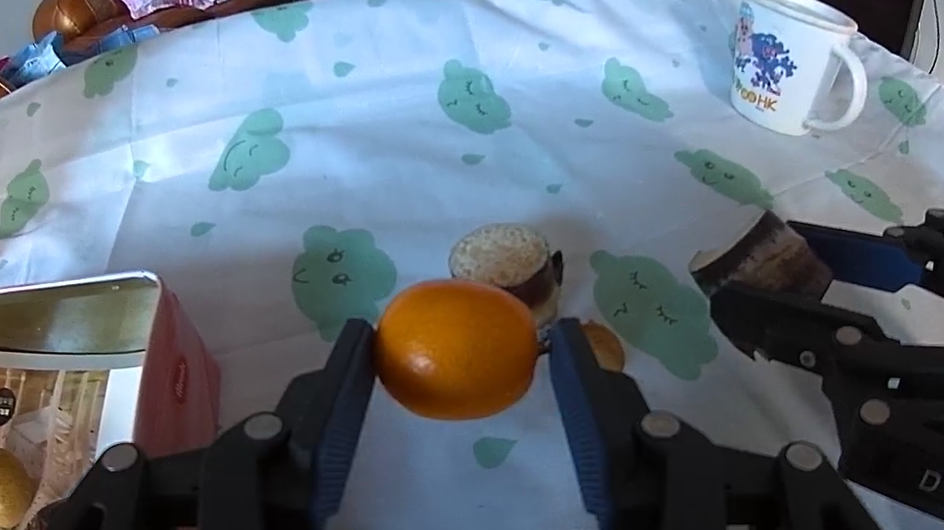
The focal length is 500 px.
The orange at [456, 345] measures 37 mm across.
